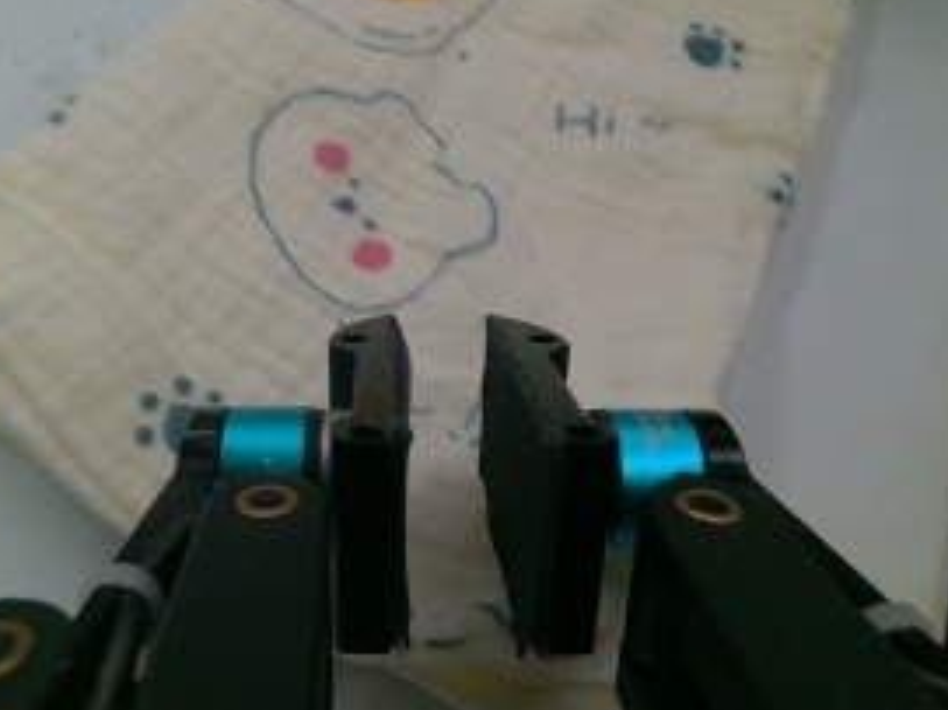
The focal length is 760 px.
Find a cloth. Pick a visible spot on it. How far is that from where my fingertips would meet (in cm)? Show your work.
Where the fingertips would meet: at (432, 396), depth ≈ 11.4 cm
Cloth: at (446, 127), depth ≈ 17.5 cm
Forward = object depth - fingertip depth = 17.5 - 11.4 = 6.1 cm
Right of the fingertips ≈ 0.8 cm
Down from the fingertips ≈ -5.8 cm
Straight-line distance = sqrt(forward^2 + right^2 + down^2) = sqrt(6.1^2 + 0.8^2 + (-5.8)^2) = 8.5 cm
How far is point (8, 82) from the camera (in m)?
0.18
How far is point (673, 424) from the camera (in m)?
0.08
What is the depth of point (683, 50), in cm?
19.5
